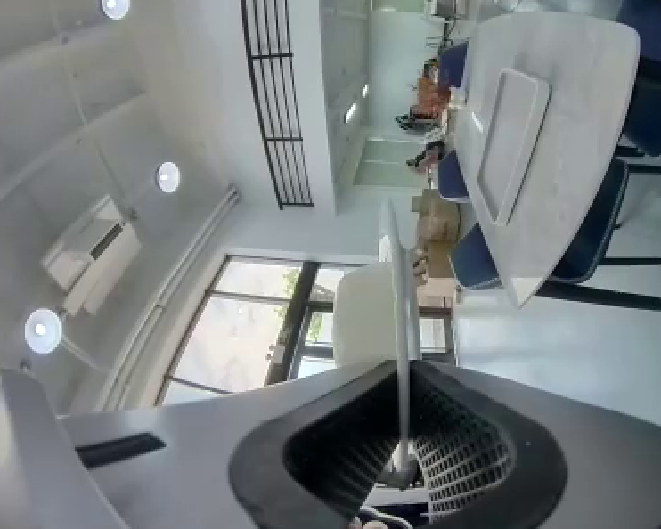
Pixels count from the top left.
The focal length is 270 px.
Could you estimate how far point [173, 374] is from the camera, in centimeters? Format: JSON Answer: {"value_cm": 425.4}
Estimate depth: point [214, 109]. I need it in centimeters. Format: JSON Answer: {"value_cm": 454.3}
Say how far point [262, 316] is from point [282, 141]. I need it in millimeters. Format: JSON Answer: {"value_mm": 3108}
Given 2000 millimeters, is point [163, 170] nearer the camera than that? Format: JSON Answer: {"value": false}
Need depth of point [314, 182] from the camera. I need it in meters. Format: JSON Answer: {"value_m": 5.270}
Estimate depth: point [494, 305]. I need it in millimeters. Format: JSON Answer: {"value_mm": 2437}
